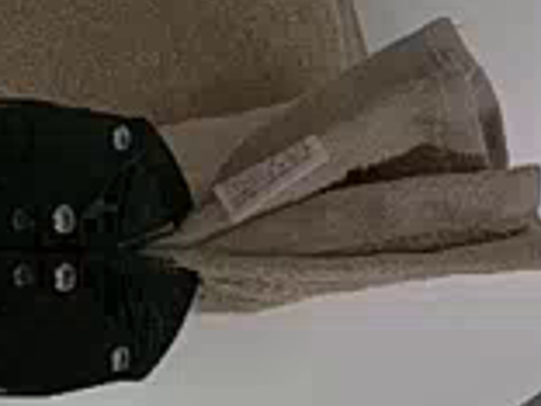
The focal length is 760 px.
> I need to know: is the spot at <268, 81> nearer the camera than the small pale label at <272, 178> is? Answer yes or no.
No
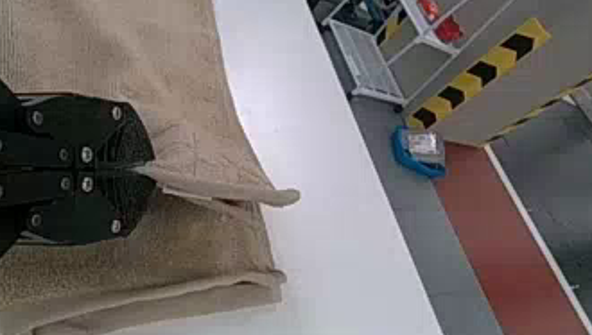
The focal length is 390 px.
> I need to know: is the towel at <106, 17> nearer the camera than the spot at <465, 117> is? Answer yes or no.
Yes
